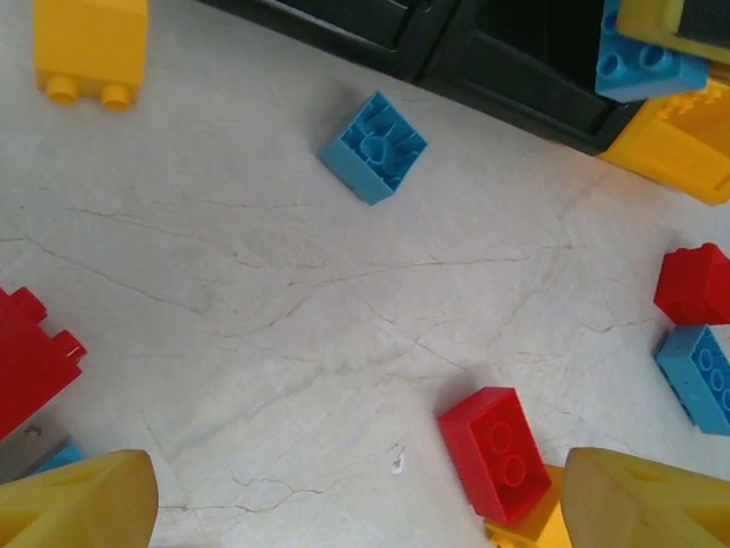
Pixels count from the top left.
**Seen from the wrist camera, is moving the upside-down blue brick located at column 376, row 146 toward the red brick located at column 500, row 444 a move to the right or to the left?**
right

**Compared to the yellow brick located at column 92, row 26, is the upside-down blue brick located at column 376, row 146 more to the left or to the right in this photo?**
right

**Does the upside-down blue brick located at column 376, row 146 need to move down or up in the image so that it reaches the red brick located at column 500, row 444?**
down

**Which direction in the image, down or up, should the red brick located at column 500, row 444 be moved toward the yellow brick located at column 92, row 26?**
up

